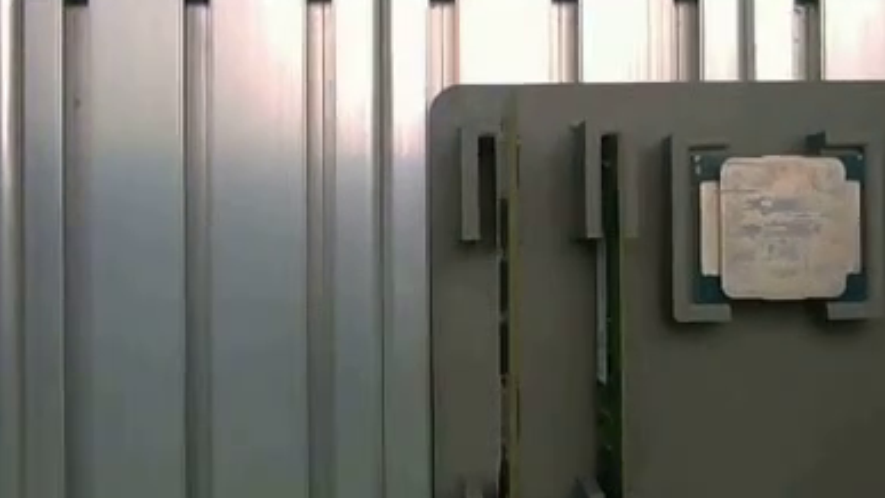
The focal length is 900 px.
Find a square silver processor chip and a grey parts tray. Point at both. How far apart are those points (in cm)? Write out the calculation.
Square silver processor chip: pixel (787, 213), depth ≈ 27.2 cm
Grey parts tray: pixel (778, 419), depth ≈ 28.4 cm
Difference across the image ≈ 6.5 cm
Depth difference = 28.4 − 27.2 = 1.2 cm
Distance = √(difference across the image² + depth difference²) = √(6.5² + 1.2²) = 6.6 cm
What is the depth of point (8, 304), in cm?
29.1
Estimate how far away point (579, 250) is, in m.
0.284
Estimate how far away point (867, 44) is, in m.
0.293
